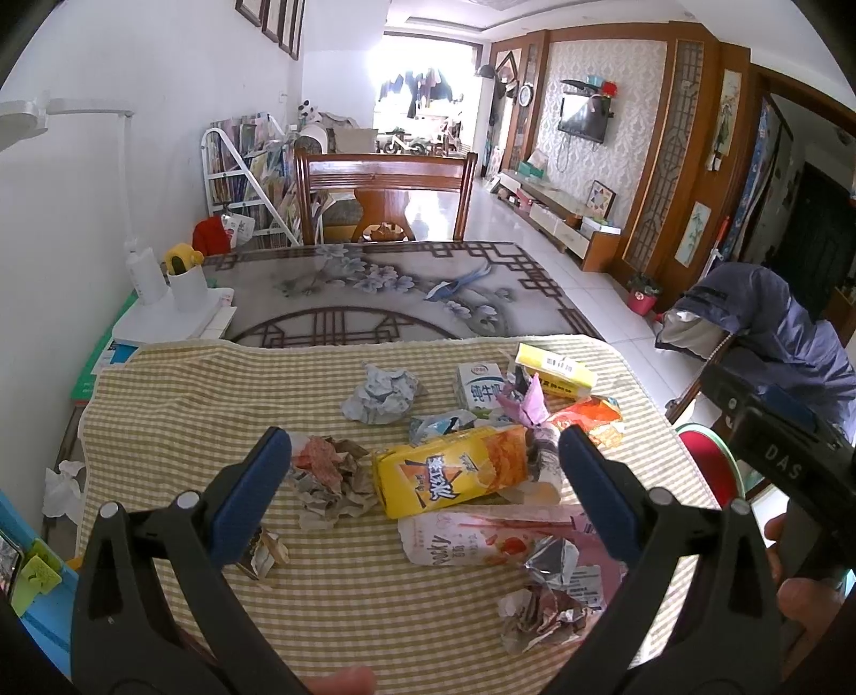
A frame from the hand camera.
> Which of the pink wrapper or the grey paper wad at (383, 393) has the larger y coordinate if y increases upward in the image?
the grey paper wad
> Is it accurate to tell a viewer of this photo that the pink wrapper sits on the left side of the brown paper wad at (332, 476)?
no
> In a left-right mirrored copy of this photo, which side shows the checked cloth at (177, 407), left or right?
right
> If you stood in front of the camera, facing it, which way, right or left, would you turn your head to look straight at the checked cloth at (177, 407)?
right
